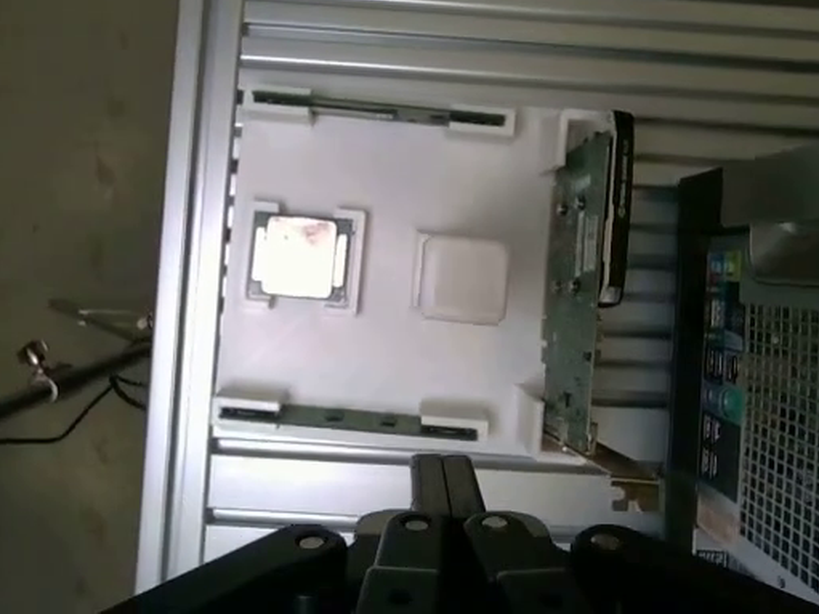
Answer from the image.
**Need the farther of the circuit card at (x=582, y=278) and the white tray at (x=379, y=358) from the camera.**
white tray

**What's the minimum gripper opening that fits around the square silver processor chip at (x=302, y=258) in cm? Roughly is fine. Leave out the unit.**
5

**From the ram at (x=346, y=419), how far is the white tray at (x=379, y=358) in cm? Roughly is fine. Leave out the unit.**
4

